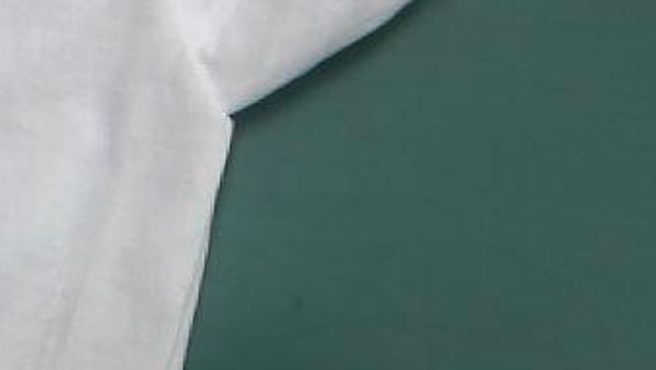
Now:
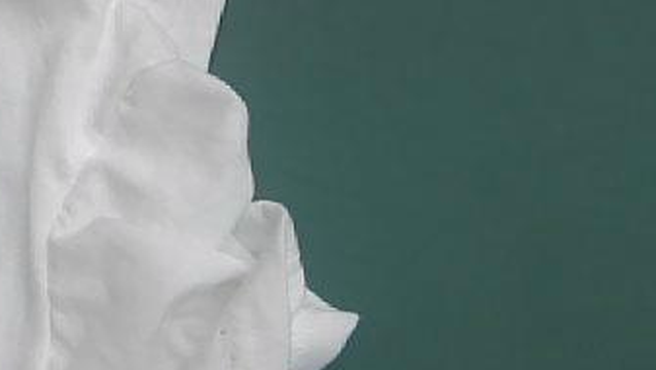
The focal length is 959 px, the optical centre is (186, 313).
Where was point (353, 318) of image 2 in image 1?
out of view
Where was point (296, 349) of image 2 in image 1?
out of view
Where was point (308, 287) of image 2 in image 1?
out of view
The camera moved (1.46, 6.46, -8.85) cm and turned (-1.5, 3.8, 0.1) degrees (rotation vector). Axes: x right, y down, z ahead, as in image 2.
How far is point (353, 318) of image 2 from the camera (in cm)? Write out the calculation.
In image 1: out of view, so can't triangulate
Estimated depth ≈ 32.8 cm
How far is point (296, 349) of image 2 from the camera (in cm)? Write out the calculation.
In image 1: out of view, so can't triangulate
Estimated depth ≈ 31.6 cm
